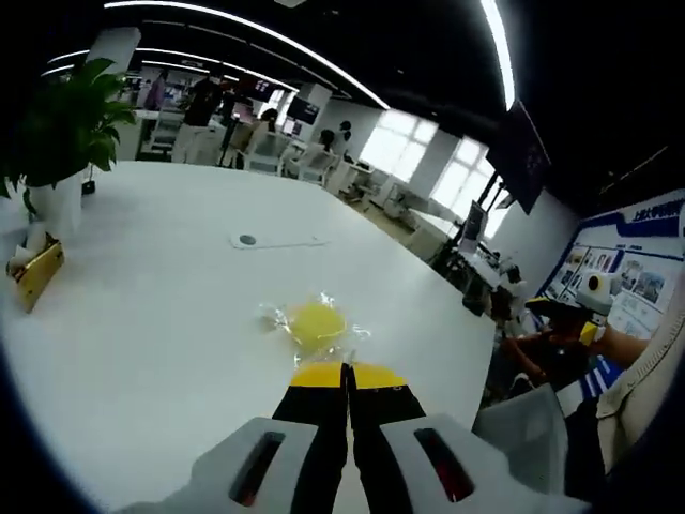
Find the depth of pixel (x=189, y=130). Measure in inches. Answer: 71
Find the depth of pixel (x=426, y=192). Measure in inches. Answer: 194
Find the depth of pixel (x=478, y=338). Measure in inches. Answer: 23
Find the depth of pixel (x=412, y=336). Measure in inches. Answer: 18
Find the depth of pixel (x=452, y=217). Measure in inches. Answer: 181
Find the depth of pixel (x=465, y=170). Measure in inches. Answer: 171
